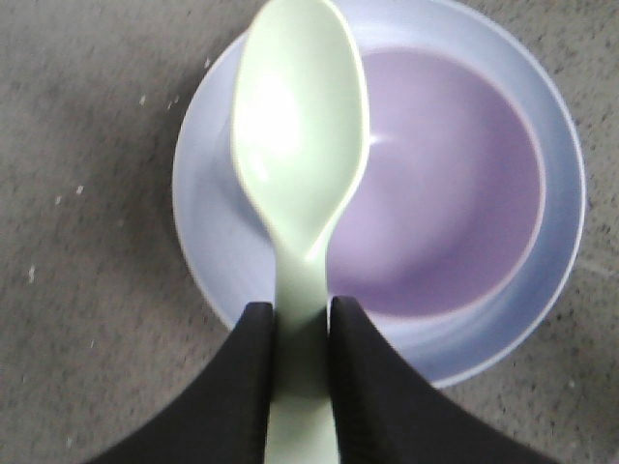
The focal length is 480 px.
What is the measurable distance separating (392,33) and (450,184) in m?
0.099

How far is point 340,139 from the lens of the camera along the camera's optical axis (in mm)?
138

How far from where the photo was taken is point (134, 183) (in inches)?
11.56

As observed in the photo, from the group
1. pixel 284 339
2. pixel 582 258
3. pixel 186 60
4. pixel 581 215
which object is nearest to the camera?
pixel 284 339

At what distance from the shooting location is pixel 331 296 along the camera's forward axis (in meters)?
0.255

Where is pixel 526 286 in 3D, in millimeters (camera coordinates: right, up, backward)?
(122, -41, -258)

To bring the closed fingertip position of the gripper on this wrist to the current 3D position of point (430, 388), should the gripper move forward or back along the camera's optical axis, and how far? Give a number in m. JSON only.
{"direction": "back", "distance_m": 0.042}

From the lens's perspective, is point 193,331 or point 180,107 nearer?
point 193,331

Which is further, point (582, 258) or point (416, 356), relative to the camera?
point (582, 258)

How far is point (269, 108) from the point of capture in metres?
0.141

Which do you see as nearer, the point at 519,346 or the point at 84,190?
the point at 519,346

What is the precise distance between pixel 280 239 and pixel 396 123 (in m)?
0.169

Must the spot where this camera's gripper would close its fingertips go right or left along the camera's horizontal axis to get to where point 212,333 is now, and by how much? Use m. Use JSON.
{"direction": "left", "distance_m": 0.051}

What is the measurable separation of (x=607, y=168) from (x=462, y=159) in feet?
0.327

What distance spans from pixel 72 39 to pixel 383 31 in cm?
20.2

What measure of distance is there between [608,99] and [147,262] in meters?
0.302

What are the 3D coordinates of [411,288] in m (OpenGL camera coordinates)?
(0.060, -0.041, -0.254)

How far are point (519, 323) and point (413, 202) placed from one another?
0.084 m

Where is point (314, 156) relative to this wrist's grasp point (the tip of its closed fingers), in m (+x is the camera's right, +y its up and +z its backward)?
(0.004, 0.046, -0.016)

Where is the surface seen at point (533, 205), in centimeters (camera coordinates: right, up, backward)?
(11.2, 0.3, -23.0)

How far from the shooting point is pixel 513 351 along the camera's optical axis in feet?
0.886

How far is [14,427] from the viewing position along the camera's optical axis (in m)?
0.269

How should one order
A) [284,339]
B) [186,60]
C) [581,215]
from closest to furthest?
1. [284,339]
2. [581,215]
3. [186,60]

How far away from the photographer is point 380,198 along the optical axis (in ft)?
0.909

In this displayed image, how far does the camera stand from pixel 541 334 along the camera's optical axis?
27.2cm

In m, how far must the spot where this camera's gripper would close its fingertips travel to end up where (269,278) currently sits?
0.148

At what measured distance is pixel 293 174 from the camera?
5.28 inches
